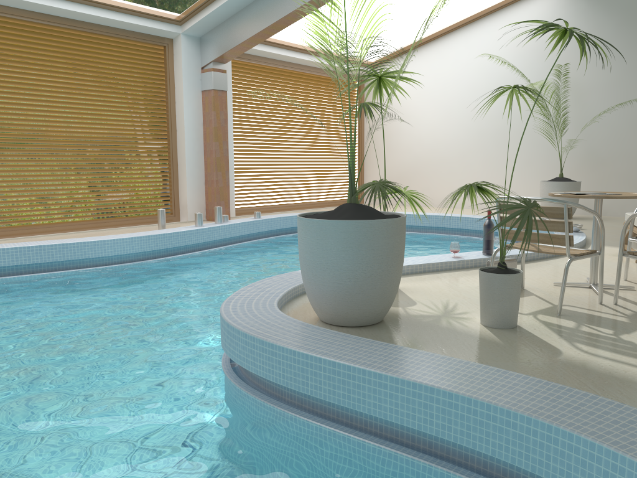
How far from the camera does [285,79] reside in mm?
11444

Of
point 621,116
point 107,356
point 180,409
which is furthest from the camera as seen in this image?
point 621,116

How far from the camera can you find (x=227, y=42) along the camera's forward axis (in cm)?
875

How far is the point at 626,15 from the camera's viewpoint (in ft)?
31.0

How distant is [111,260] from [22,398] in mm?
4053

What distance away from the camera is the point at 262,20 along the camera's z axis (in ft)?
26.9

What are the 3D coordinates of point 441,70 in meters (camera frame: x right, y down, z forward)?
(2.63, -3.60, 11.77)

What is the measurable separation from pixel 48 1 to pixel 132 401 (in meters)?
6.53

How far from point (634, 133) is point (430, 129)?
397 cm

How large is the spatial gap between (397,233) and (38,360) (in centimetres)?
236

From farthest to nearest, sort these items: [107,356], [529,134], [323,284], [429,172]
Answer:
[429,172]
[529,134]
[107,356]
[323,284]

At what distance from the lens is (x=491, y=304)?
3187 mm

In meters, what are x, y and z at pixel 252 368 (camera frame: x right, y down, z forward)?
(-0.35, 0.67, 2.88)

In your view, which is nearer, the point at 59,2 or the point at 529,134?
the point at 59,2

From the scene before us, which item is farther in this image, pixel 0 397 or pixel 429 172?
pixel 429 172

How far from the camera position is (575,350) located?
2.81 metres

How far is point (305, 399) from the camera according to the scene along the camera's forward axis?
2749 mm

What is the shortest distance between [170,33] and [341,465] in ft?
26.9

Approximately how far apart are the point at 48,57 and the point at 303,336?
700 cm

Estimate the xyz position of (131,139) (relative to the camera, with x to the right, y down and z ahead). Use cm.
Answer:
(-302, -160, 891)

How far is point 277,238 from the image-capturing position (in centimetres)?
913

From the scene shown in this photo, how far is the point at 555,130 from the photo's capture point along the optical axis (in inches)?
379

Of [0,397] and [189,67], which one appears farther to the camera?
[189,67]
